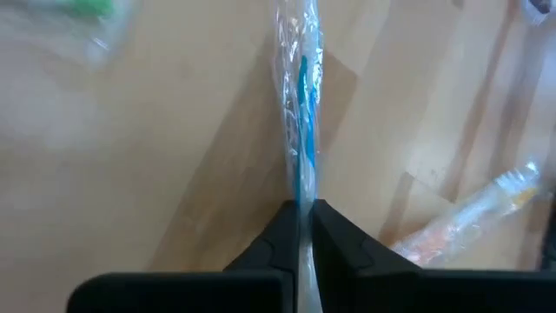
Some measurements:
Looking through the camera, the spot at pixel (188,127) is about ten centimetres away.
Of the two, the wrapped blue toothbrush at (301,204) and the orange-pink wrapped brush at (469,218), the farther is the orange-pink wrapped brush.
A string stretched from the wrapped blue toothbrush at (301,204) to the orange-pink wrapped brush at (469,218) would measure twelve centimetres.
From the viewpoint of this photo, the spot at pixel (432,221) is fifteen centimetres away.
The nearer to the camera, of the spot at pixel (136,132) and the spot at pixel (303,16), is the spot at pixel (136,132).
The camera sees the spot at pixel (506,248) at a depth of eighteen centimetres.
